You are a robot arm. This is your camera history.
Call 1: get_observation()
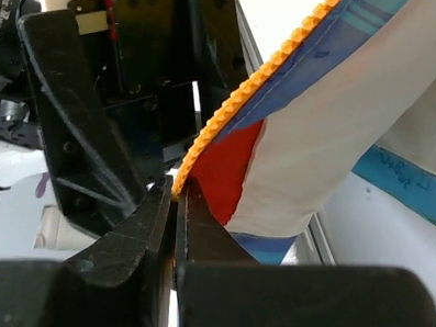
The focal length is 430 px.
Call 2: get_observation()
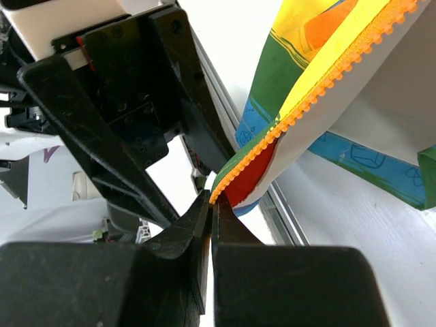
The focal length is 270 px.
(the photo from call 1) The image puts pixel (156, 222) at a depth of 10.0 cm.
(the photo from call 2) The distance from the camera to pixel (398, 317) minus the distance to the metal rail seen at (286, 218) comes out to -9.1 cm.
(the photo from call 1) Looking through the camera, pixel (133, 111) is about 19.5 cm away.
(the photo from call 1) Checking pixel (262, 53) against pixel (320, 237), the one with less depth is pixel (320, 237).
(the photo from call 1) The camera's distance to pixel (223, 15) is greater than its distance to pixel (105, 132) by 4.4 cm.
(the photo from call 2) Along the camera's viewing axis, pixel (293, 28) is 19.3 cm out.
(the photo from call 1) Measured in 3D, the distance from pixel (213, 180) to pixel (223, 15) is 9.8 cm.
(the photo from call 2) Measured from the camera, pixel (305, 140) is 14.8 cm away.
